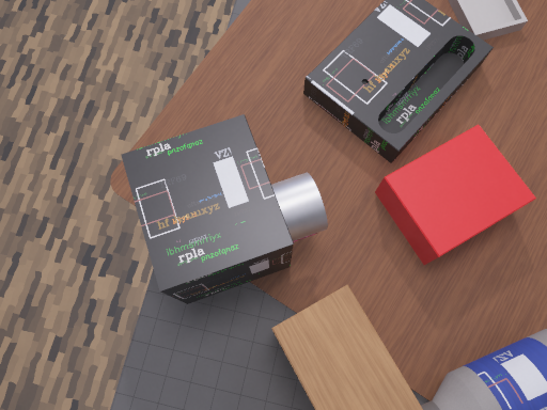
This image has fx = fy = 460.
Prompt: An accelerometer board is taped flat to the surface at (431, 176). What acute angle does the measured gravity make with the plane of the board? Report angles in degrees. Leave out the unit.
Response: 90

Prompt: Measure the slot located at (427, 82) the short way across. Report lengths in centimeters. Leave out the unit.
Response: 2.2

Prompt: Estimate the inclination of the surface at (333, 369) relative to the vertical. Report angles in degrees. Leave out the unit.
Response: 90

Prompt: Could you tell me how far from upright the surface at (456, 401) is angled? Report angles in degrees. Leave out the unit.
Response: 42

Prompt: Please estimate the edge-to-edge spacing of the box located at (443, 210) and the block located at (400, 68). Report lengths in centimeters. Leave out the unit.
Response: 1.4

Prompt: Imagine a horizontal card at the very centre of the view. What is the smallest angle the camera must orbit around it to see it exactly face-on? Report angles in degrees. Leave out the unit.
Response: 17

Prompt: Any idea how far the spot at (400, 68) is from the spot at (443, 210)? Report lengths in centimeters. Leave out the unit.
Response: 12.1

